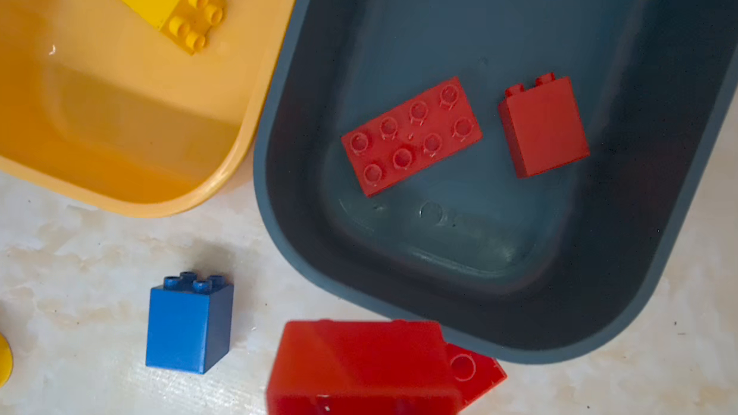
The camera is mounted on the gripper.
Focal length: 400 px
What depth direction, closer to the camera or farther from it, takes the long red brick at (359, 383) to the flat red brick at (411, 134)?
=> farther
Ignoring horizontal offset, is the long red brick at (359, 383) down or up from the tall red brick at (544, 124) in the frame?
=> down
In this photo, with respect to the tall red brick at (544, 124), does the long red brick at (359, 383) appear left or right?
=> left
